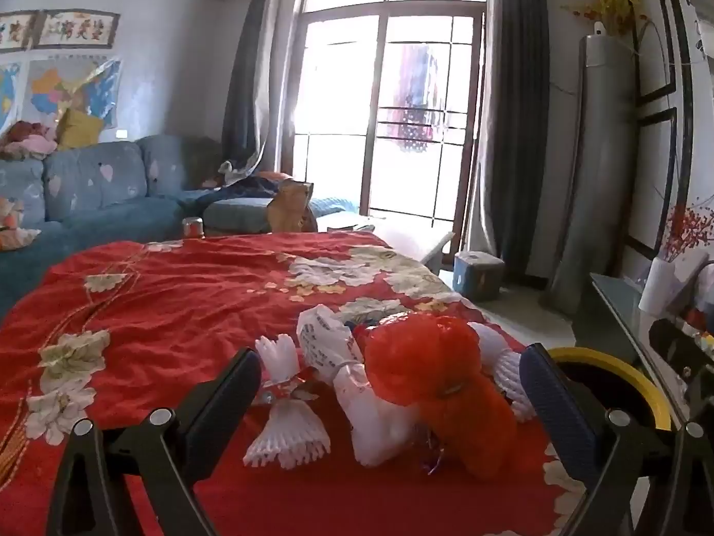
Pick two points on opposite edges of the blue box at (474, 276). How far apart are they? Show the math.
Real size ≈ 31.5 cm
Edge pixels: (453, 276), (503, 276)
Apparent size = 503 − 453 = 50 px
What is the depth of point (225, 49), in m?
2.388
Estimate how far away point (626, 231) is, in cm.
155.9
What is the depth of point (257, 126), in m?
2.346
